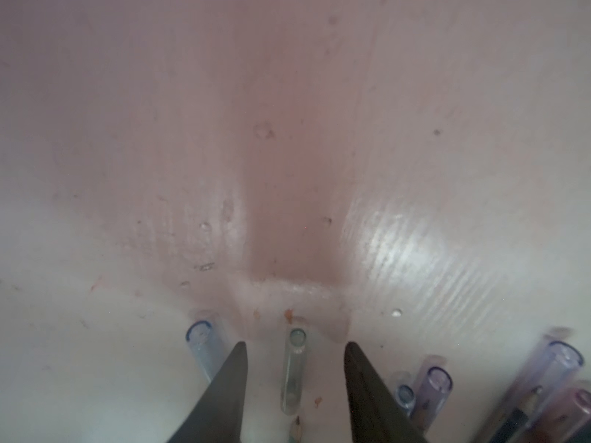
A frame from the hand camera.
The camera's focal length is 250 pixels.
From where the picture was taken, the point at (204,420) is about 6 centimeters away.
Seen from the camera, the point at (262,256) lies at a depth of 8 centimeters.
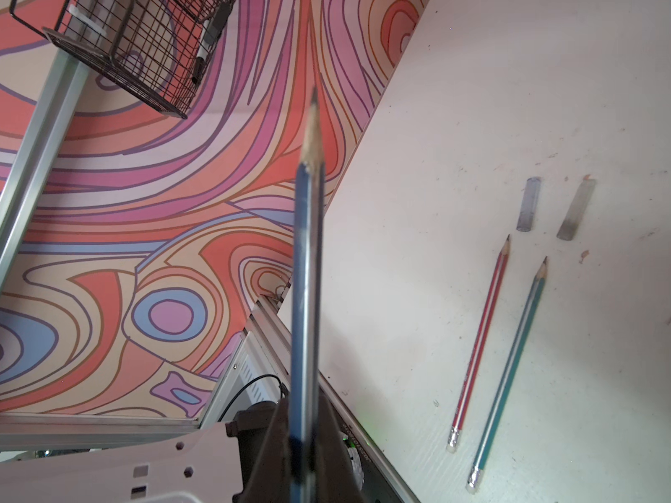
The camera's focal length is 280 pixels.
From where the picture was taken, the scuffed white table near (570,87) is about 29 centimeters away.
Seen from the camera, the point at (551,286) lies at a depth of 25 centimeters.
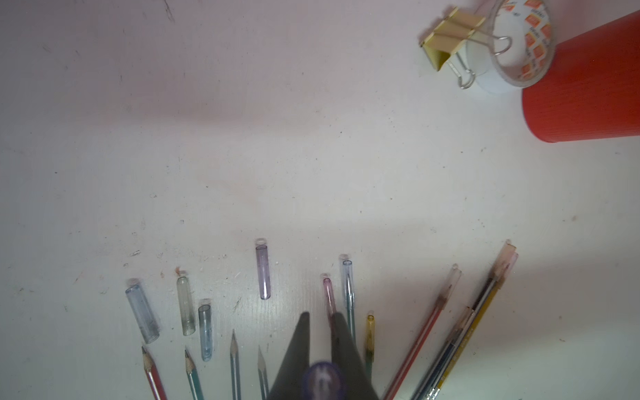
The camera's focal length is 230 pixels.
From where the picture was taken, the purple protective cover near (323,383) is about 7 centimeters away.
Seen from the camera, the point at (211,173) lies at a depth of 20 centimeters.
